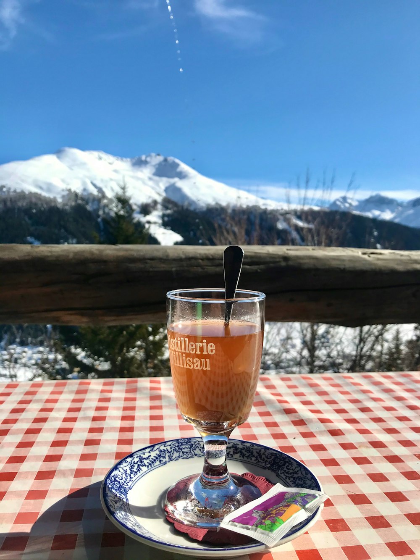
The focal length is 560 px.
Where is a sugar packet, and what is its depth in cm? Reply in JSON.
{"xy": [274, 513], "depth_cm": 32.6}
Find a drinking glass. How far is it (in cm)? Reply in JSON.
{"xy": [213, 393], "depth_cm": 38.0}
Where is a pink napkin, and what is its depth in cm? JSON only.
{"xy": [222, 532], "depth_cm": 31.8}
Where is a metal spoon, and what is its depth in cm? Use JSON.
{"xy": [231, 276], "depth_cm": 39.5}
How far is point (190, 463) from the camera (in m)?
0.408
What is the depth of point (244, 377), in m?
0.388
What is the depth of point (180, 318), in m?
0.385
